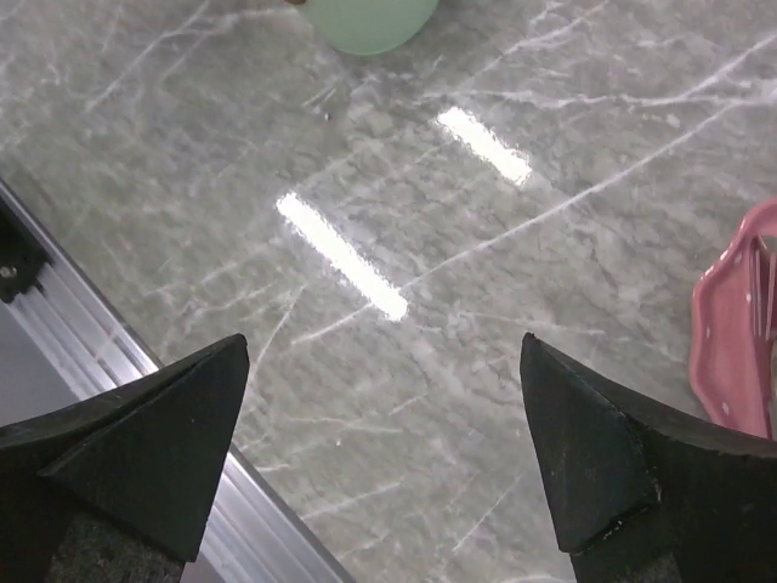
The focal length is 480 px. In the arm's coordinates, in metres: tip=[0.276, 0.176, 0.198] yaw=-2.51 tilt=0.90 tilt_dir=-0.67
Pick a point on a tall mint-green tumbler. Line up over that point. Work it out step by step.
Tall mint-green tumbler: at (359, 27)
Where the gripper would land: (481, 310)
Offset right in the picture ≈ -0.072 m
Offset up in the picture ≈ 0.186 m
Picture right, in the arm's axes = (cos(yaw), sin(yaw)) = (cos(-2.51), sin(-2.51)) = (-0.807, -0.590)
Picture up, in the arm's axes = (-sin(yaw), cos(yaw)) = (0.590, -0.807)
Move = offset right × picture right + offset up × picture up = -0.072 × (-0.807, -0.590) + 0.186 × (0.590, -0.807) = (0.168, -0.108) m
Target = tip + move = (0.276, 0.176) + (0.168, -0.108) = (0.444, 0.068) m
Distance to move = √(0.168² + (-0.108)²) = 0.200 m
Lined up to begin with (within 0.02 m)? 0.200 ≥ 0.02, so no
